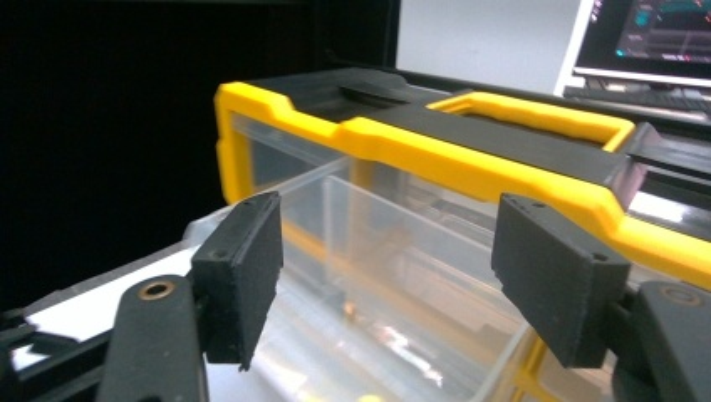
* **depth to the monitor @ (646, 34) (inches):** 43.7
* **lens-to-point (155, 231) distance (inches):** 53.0
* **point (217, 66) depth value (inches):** 50.5
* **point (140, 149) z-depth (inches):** 46.9
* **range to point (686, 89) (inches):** 43.4
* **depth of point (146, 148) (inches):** 47.5
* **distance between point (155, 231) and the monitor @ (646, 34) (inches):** 69.6
